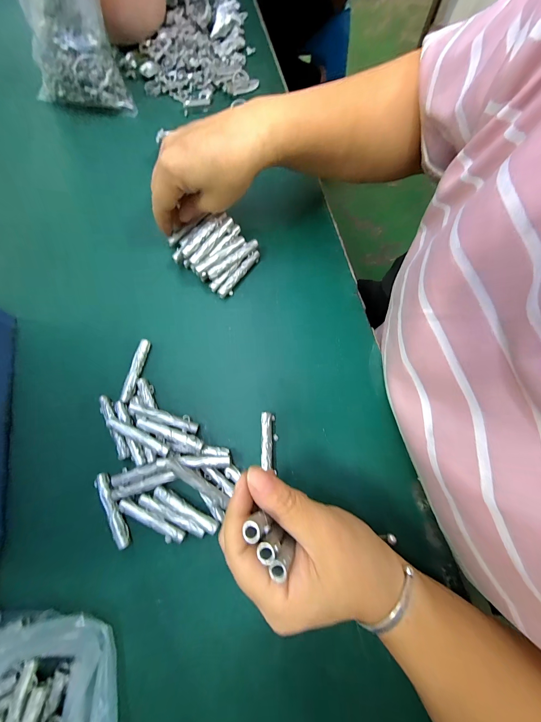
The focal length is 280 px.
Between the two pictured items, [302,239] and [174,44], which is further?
[174,44]

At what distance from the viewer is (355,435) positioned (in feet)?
0.818

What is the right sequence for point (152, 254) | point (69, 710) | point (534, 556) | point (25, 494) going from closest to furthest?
1. point (534, 556)
2. point (69, 710)
3. point (25, 494)
4. point (152, 254)

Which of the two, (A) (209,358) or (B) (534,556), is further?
(A) (209,358)

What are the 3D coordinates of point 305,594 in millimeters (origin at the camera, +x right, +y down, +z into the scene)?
(18, 120, 144)

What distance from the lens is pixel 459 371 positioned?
186 millimetres

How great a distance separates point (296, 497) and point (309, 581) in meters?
0.040

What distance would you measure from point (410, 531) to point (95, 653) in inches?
9.74

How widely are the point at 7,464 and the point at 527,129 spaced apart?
0.440m

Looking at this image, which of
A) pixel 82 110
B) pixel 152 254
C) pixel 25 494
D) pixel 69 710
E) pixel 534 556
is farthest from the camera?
pixel 82 110

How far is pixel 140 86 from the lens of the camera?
376 mm

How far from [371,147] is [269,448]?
0.940 feet

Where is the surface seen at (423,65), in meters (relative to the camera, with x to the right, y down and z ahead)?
(0.116, -0.224, 0.212)

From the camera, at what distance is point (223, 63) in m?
0.381

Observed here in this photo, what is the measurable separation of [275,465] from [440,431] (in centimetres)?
13.1

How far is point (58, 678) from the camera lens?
202 mm

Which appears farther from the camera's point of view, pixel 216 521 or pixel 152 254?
pixel 152 254

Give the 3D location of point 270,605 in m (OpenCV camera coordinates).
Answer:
(0.000, 0.124, 0.142)

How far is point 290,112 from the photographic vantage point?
0.223 m

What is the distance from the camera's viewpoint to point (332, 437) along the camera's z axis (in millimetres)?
251

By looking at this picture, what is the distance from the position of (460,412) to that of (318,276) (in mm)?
184

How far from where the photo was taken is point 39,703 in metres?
0.190

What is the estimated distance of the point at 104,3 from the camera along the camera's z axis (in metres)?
0.345
